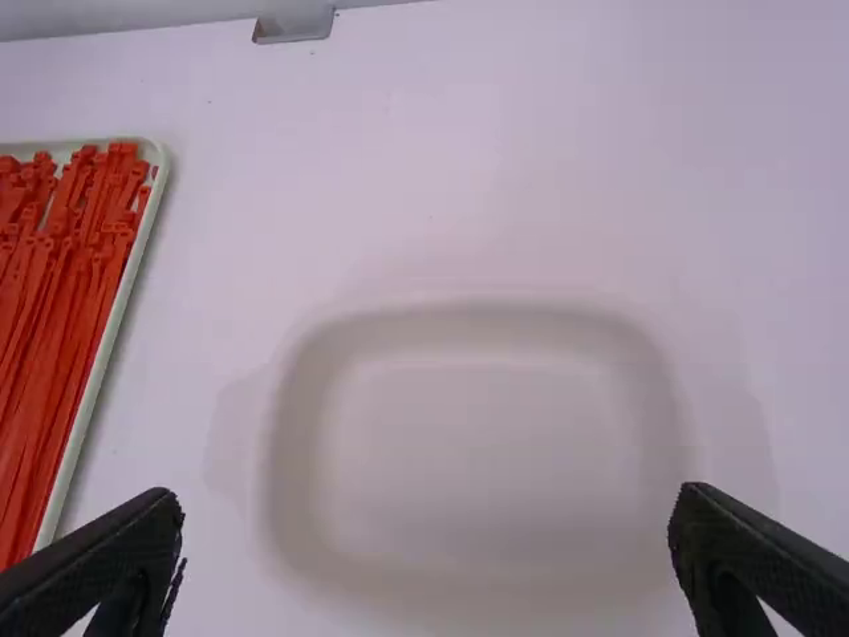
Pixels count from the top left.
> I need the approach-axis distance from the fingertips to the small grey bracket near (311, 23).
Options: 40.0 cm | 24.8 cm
40.0 cm
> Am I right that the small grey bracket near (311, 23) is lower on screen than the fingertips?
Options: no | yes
no
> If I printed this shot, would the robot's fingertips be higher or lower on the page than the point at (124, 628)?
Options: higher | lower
higher
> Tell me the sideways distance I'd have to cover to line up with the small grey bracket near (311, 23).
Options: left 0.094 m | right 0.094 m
left 0.094 m
